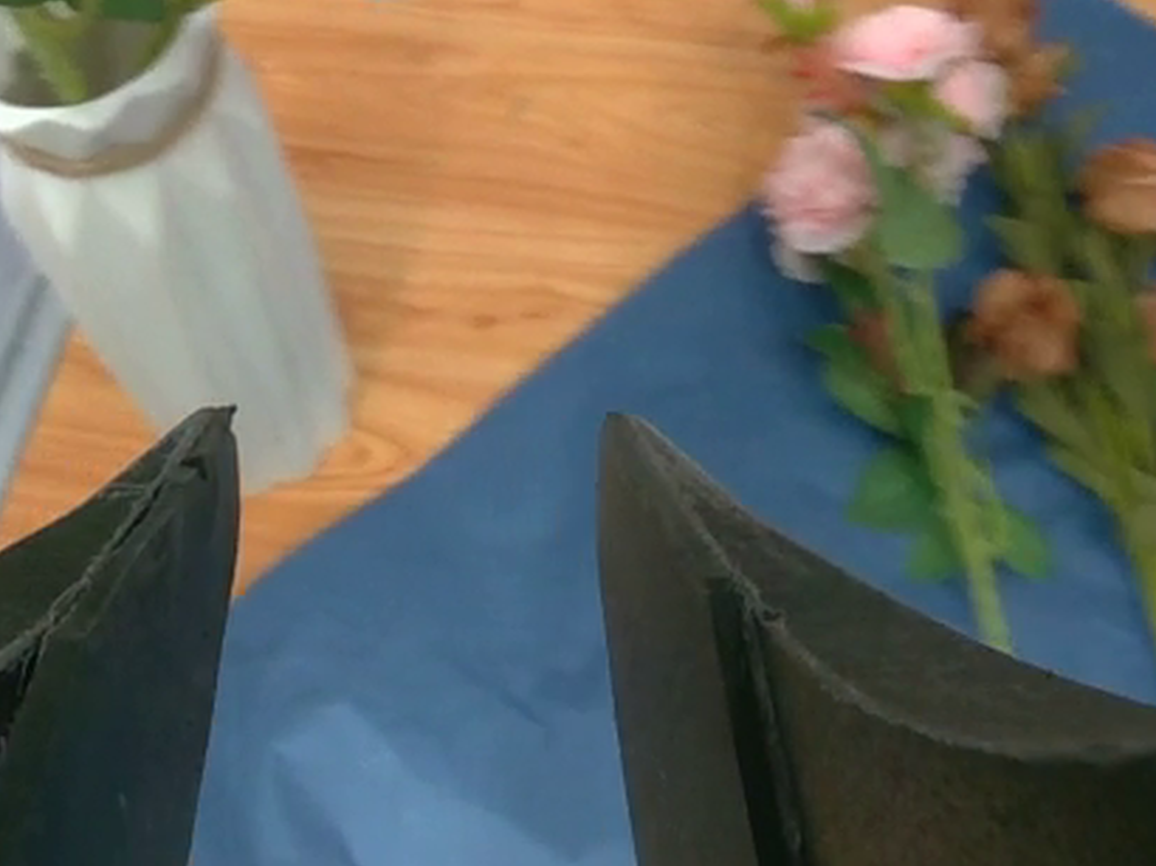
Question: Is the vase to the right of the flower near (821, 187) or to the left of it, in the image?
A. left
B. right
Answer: A. left

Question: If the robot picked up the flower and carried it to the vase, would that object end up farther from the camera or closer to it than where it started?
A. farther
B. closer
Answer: B. closer

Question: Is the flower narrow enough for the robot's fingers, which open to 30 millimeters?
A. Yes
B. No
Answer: B. No

